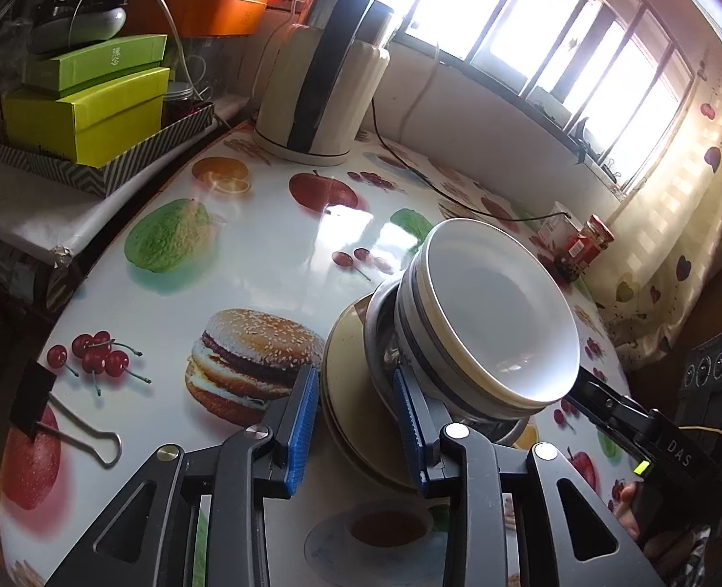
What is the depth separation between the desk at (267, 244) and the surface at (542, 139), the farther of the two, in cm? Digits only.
26.1
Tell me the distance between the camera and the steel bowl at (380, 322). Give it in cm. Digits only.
15.4
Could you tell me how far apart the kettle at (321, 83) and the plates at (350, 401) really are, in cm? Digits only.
32.1
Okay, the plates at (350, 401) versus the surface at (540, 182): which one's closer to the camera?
plates at (350, 401)
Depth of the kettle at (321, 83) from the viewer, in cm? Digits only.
27.6
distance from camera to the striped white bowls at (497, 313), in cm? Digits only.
16.6
